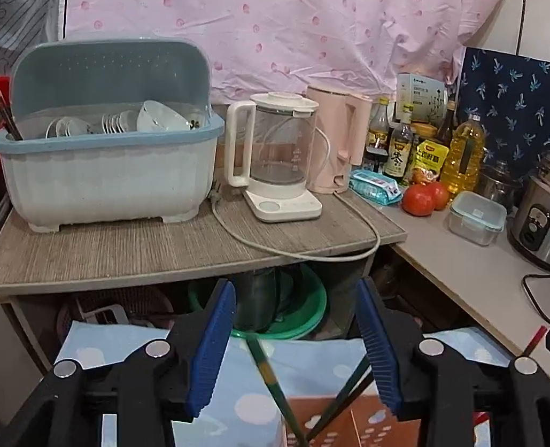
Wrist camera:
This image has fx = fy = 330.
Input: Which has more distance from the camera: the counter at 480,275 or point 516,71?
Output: point 516,71
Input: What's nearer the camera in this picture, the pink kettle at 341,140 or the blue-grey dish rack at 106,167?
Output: the blue-grey dish rack
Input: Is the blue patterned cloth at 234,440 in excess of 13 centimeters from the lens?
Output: yes
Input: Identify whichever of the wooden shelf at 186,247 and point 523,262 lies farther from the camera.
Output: point 523,262
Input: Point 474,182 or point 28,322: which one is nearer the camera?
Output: point 28,322
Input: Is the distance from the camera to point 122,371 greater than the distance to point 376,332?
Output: no
